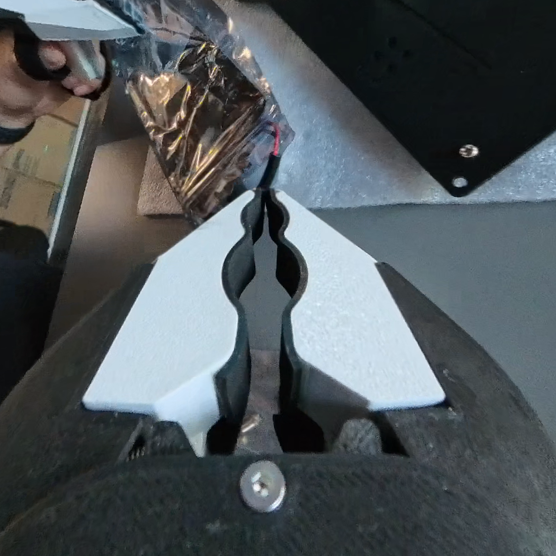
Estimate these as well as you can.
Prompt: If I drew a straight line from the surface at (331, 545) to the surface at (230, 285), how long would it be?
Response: ~2.4 in

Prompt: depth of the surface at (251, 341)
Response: ~6.9 in

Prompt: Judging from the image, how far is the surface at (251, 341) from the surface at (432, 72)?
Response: ~5.3 in

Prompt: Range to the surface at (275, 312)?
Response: ~6.7 in

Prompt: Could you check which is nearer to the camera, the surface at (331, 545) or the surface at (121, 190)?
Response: The surface at (331, 545)

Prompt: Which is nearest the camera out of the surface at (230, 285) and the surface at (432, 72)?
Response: The surface at (230, 285)

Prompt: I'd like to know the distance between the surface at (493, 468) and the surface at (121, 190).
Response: ~9.6 in

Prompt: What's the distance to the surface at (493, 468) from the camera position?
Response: ~2.4 in

